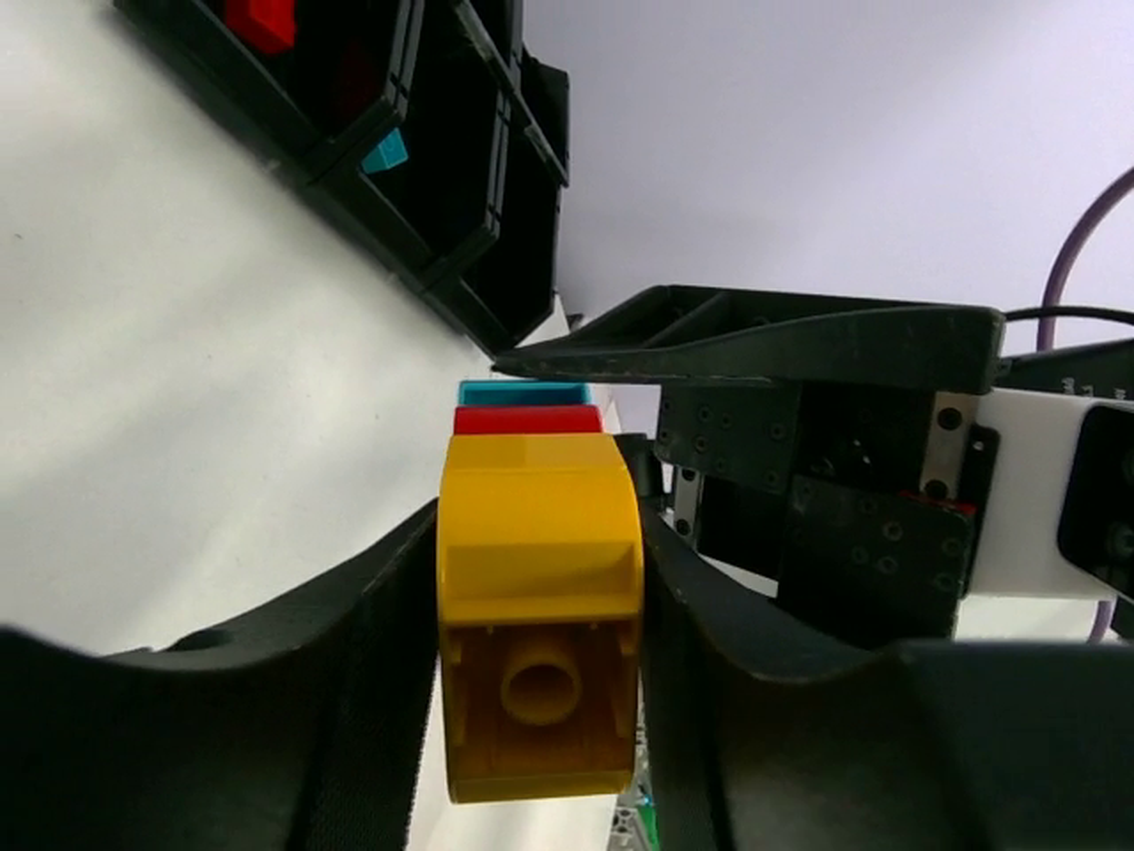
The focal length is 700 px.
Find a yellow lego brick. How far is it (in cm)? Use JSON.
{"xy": [537, 515], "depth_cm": 11.4}
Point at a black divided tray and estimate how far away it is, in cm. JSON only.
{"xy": [463, 217], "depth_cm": 49.6}
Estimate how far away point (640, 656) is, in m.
0.116
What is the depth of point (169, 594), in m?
0.318
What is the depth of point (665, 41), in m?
0.686
